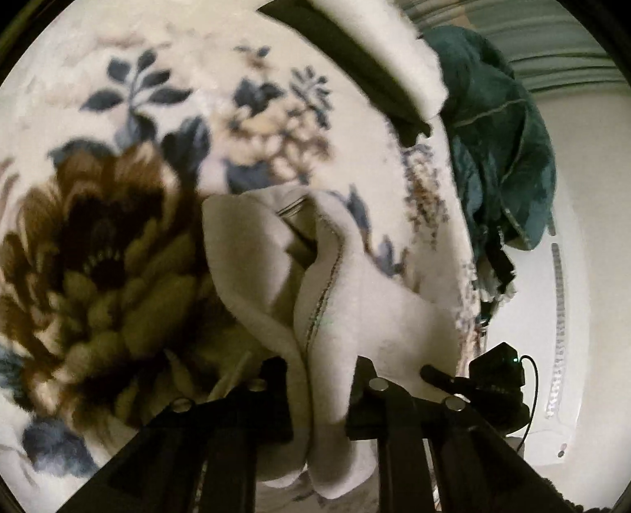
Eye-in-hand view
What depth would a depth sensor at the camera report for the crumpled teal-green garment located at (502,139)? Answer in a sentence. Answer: That's 0.523 meters.
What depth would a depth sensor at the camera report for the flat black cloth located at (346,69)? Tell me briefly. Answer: Roughly 0.261 meters.
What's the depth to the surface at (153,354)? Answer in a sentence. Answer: That's 0.099 meters.
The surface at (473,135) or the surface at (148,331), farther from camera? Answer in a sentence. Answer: The more distant is the surface at (473,135).
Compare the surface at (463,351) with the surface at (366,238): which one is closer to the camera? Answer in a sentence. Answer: The closer one is the surface at (366,238).
